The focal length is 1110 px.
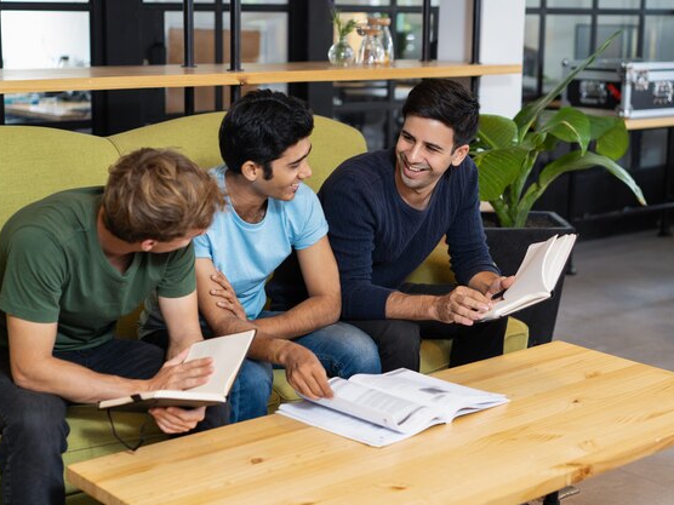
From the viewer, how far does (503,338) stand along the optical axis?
2.88m

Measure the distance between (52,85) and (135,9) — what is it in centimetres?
112

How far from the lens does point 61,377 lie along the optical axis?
209 cm

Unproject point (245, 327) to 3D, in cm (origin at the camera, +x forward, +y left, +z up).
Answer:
(243, 20, -16)

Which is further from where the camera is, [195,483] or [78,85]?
[78,85]

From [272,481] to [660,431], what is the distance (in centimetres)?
77

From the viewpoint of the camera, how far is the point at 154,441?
7.41 ft

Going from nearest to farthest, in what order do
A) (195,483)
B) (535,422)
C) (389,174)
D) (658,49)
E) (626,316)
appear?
(195,483) < (535,422) < (389,174) < (626,316) < (658,49)

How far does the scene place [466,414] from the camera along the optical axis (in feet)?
7.05

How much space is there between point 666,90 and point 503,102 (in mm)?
1377

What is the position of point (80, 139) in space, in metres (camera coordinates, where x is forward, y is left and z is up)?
(2.74, 0.63, 0.28)

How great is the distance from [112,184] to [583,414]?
101cm

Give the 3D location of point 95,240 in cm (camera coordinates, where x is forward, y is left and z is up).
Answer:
(213, 46, 2)

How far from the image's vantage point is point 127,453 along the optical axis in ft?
6.31

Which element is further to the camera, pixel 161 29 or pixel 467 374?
pixel 161 29

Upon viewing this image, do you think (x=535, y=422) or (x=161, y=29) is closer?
(x=535, y=422)

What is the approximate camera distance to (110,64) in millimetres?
3923

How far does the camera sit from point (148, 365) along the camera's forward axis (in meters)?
2.35

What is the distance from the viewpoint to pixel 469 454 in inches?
76.8

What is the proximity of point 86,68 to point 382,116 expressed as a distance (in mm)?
1849

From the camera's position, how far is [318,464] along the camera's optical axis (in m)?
1.89

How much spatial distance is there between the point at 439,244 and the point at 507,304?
884 mm

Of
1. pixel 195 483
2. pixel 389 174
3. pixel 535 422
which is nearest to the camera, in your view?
pixel 195 483
